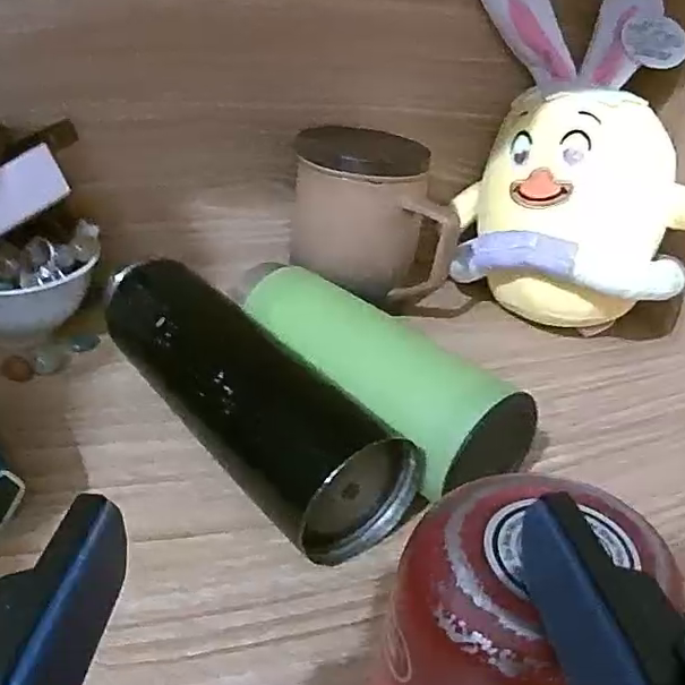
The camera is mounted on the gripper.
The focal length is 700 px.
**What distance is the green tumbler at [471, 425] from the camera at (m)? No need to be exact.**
About 0.29 metres from the camera.

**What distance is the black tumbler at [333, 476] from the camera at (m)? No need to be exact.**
About 0.26 metres from the camera.

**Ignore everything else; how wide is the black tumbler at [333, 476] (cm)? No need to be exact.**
Around 6 centimetres across.

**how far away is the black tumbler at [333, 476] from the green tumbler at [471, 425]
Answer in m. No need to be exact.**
My estimate is 0.07 metres.

